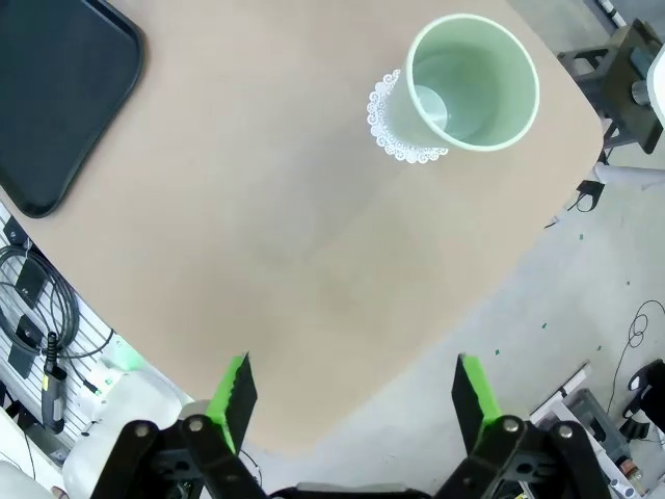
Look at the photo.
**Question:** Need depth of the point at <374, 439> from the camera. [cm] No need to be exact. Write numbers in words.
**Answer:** One hundred sixty centimetres

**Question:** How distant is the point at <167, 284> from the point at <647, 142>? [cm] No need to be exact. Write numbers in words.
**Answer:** One hundred twenty-seven centimetres

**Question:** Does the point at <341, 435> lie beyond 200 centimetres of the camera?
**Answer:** Nope

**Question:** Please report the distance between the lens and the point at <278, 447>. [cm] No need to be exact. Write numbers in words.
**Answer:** Forty-five centimetres

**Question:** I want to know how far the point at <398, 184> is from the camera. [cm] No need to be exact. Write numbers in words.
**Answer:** Thirty-seven centimetres

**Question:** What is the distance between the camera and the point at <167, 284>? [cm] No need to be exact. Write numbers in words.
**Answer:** Thirty-nine centimetres

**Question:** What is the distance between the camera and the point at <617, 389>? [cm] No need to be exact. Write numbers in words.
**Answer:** One hundred sixty-two centimetres

